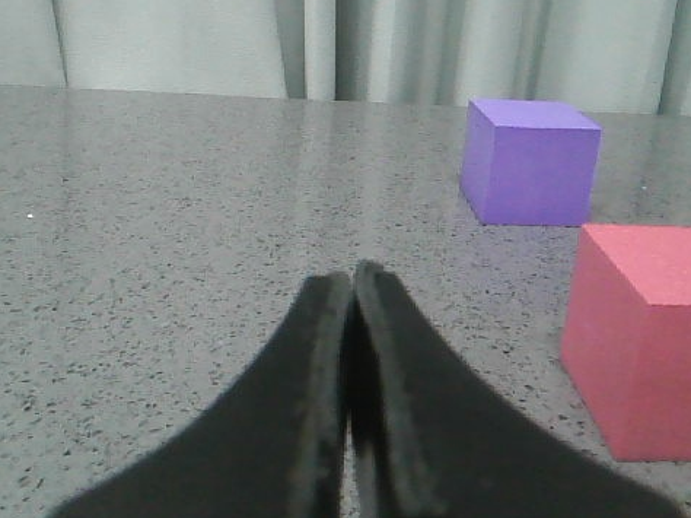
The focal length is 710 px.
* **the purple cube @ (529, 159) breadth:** 81mm.
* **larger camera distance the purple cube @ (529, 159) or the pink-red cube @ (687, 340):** The purple cube.
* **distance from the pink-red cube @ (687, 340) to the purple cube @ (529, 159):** 186mm.
